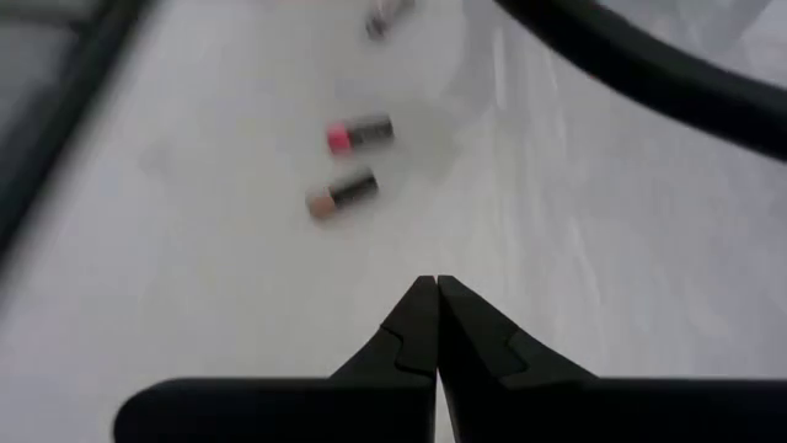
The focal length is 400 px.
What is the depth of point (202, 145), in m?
0.294
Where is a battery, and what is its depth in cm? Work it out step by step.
Position in the image: (364, 131)
Endpoints: (327, 142), (392, 126)
Size in pixels = sqrt((392 - 327)^2 + (142 - 126)^2) = 67 px
Physical size ≈ 4.9 cm
Distance from the camera = focal length * physical size / size in pixels = 400 * 4.9 / 67 = 29.3 cm
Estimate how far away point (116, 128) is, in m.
0.299
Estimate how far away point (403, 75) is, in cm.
33.4
